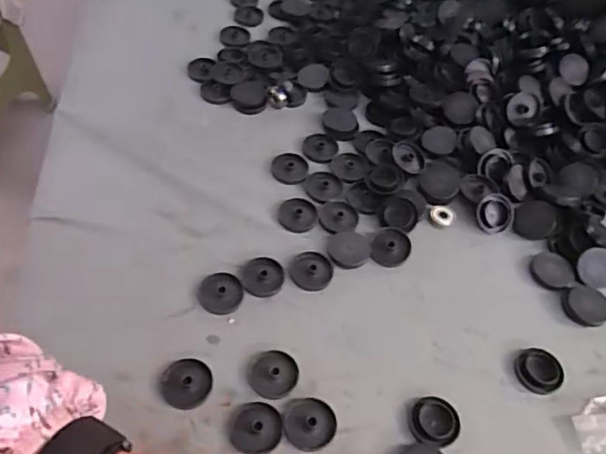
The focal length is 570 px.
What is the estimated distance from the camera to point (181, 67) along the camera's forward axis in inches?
22.44

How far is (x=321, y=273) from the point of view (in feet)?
1.443

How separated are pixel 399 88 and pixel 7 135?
125.1 centimetres

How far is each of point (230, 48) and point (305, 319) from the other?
31.8 cm

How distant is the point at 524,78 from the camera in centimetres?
55.3

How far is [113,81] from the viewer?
22.40 inches

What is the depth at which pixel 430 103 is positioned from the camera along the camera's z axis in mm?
541

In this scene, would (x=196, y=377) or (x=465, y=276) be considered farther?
(x=465, y=276)

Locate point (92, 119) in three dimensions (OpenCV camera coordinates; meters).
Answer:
(-0.195, -0.100, 0.525)

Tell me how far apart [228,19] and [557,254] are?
1.377 ft

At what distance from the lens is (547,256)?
0.466 m

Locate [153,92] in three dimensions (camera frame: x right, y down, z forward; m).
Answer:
(-0.146, -0.132, 0.555)

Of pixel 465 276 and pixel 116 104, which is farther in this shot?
pixel 116 104

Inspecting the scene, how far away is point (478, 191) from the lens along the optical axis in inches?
19.51

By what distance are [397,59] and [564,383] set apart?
344 mm

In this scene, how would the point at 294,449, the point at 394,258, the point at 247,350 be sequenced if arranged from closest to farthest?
the point at 294,449, the point at 247,350, the point at 394,258

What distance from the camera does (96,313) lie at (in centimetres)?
40.2

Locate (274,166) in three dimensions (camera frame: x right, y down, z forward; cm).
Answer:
(-2.5, -5.4, 50.3)

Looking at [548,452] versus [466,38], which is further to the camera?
[466,38]

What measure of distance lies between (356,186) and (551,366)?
0.680 ft

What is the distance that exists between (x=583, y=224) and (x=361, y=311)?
0.671ft

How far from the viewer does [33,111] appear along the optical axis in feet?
4.737

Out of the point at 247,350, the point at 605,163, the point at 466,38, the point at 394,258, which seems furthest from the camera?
the point at 466,38
